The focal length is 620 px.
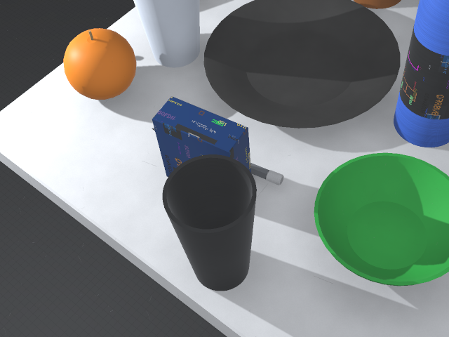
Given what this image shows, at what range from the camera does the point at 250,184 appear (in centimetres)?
43.8

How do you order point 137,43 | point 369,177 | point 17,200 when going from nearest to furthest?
point 369,177, point 137,43, point 17,200

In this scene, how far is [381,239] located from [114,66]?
296 mm

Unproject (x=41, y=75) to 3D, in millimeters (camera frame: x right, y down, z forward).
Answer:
(-460, -234, 1561)

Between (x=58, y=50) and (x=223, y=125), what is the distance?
1219 mm

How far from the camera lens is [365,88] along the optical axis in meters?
0.611

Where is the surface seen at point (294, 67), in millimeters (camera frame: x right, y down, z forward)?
(73, -105, 646)

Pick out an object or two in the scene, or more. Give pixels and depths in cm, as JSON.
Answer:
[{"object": "cup", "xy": [213, 206], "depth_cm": 49.2}, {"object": "plate", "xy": [302, 61], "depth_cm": 65.0}]

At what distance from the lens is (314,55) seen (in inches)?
25.77

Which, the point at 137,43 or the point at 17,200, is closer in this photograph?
the point at 137,43

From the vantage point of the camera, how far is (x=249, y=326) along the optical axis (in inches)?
19.19

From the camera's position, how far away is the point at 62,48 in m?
1.616

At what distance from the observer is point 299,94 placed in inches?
24.53

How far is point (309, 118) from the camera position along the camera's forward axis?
1.934 feet

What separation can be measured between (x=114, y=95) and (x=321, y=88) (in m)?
0.209

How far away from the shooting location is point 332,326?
482 mm

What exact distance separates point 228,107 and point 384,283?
0.814 ft

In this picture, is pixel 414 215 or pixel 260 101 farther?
pixel 260 101
